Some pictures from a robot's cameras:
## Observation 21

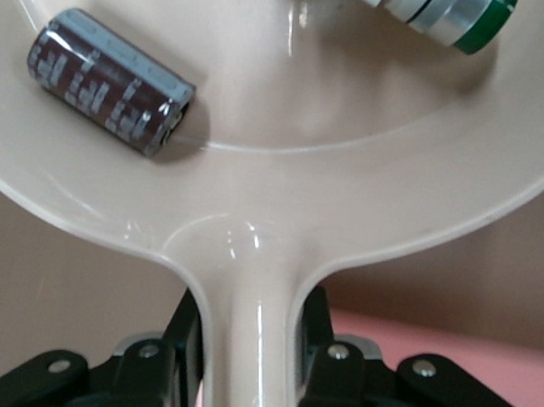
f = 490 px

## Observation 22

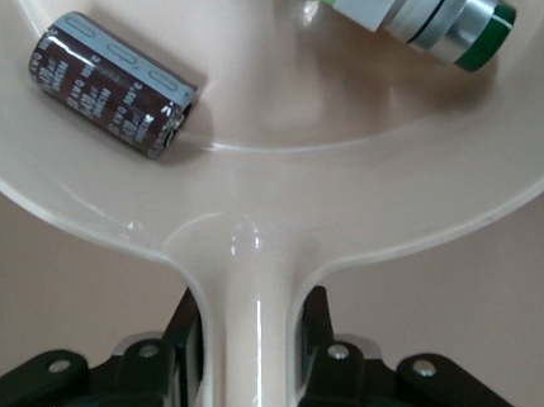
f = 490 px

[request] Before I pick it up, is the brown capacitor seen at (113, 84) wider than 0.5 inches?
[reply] yep
